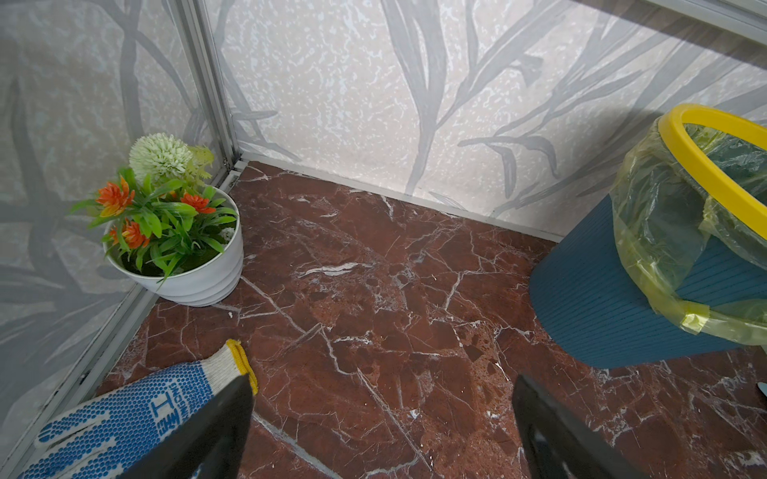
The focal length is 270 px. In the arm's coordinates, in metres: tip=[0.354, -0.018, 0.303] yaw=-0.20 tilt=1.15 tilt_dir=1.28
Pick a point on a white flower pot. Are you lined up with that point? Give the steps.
White flower pot: at (201, 286)
Spot straight below the gripper: (329, 447)
Error right in the image ≈ -0.167 m
Error up in the image ≈ 0.135 m
Image right, in the arm's axes = (cos(yaw), sin(yaw)) = (cos(-0.20), sin(-0.20)) = (0.980, -0.199)
Image up, in the arm's axes = (-sin(yaw), cos(yaw)) = (0.199, 0.980)
Move = error right × image right + error up × image up = -0.167 × (0.980, -0.199) + 0.135 × (0.199, 0.980) = (-0.137, 0.166) m
New position = tip + move = (0.354, -0.018) + (-0.137, 0.166) = (0.217, 0.148) m
Distance to move = √((-0.137)² + 0.166²) = 0.215 m
Lined up (within 0.02 m)? 0.215 ≥ 0.02, so no
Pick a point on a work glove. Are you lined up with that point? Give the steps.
Work glove: at (102, 434)
Spot straight below the gripper: (329, 447)
Error right in the image ≈ -0.235 m
Error up in the image ≈ 0.008 m
Image right, in the arm's axes = (cos(yaw), sin(yaw)) = (cos(-0.20), sin(-0.20)) = (0.980, -0.199)
Image up, in the arm's axes = (-sin(yaw), cos(yaw)) = (0.199, 0.980)
Move = error right × image right + error up × image up = -0.235 × (0.980, -0.199) + 0.008 × (0.199, 0.980) = (-0.229, 0.055) m
New position = tip + move = (0.354, -0.018) + (-0.229, 0.055) = (0.125, 0.037) m
Distance to move = √((-0.229)² + 0.055²) = 0.236 m
Lined up (within 0.02 m)? 0.236 ≥ 0.02, so no
